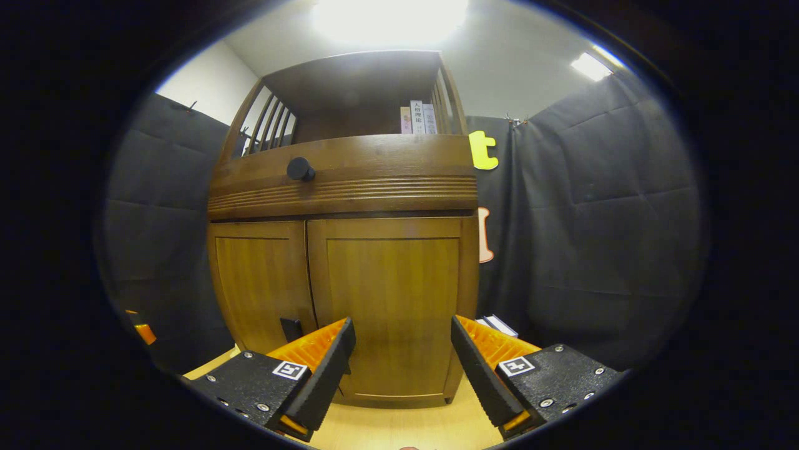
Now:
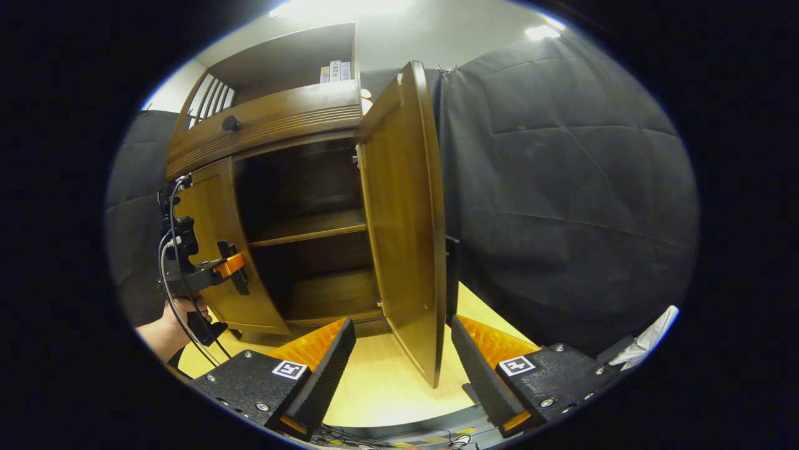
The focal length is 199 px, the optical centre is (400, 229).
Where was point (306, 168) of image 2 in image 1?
hidden
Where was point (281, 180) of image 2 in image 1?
hidden
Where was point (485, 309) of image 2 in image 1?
hidden
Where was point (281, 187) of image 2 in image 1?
hidden
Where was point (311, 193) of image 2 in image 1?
hidden
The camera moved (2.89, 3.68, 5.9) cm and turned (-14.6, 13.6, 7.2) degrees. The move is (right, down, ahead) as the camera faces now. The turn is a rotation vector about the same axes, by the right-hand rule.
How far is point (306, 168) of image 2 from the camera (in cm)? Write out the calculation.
Match in image 1: hidden, so can't triangulate
Depth ~ 62.8 cm
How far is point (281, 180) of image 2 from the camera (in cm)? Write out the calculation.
Match in image 1: hidden, so can't triangulate
Depth ~ 60.9 cm
